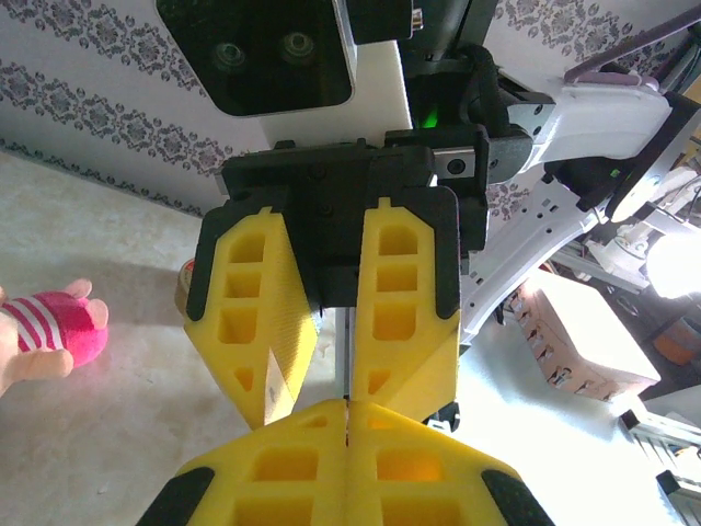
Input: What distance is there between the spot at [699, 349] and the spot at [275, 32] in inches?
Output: 86.6 inches
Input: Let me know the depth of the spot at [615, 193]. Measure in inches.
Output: 15.9 inches
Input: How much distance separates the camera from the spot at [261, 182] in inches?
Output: 5.8 inches
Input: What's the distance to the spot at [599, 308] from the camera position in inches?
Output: 33.6 inches
